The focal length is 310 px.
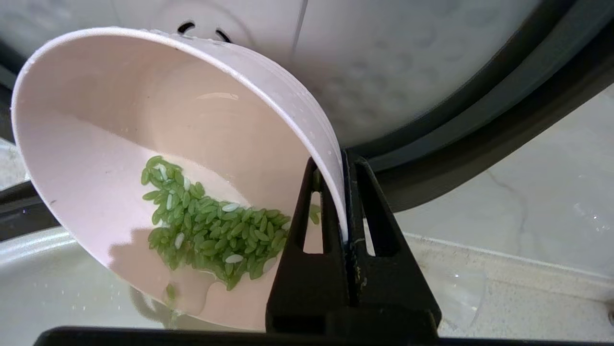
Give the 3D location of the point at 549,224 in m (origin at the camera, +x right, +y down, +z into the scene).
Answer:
(0.294, 0.063, 0.374)

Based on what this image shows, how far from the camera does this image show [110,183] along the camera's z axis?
16.3 cm

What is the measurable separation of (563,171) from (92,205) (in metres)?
0.42

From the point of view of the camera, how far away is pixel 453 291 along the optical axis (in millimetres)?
411

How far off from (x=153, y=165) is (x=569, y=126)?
0.36 m

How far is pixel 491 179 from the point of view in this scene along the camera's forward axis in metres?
0.34

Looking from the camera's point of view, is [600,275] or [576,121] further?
[600,275]

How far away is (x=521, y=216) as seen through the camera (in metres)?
0.37

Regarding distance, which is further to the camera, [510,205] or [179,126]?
[510,205]

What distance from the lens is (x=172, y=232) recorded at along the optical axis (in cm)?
17.5

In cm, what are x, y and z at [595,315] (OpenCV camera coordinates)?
(42.9, 21.3, 45.9)

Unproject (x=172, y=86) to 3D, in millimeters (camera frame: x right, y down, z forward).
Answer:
(-67, -43, 153)

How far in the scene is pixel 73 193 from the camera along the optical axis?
0.15 metres

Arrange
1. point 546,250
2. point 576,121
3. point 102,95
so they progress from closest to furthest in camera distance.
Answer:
point 102,95 → point 576,121 → point 546,250

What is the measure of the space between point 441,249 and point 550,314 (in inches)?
7.88

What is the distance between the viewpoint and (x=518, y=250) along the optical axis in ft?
1.33

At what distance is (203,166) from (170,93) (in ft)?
0.14

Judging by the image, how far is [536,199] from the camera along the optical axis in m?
0.35

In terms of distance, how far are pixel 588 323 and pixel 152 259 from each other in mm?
587

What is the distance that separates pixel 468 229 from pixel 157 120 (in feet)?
1.22

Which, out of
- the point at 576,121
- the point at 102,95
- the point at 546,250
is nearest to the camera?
the point at 102,95

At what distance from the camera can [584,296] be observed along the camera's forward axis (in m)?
0.46

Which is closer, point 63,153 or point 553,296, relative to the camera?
point 63,153
